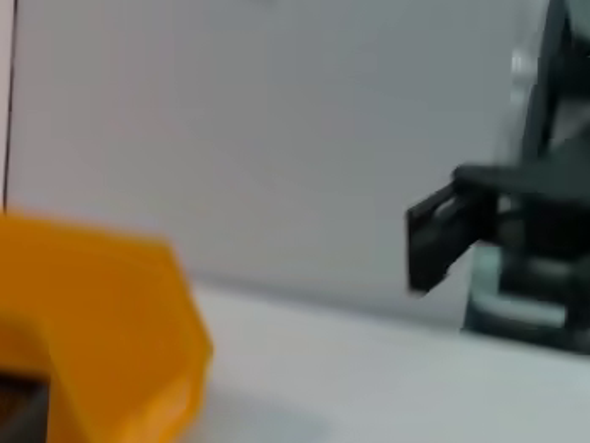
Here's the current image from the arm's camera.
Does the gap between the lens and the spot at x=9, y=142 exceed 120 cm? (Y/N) N
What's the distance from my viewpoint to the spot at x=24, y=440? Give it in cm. I'd estimate 38.3 cm.
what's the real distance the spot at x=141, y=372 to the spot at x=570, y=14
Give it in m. roughly 1.964 m
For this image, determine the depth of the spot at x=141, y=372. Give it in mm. Around 567 mm.
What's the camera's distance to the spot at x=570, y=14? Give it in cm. The depth is 231.7 cm.
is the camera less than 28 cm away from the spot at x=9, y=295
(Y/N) N
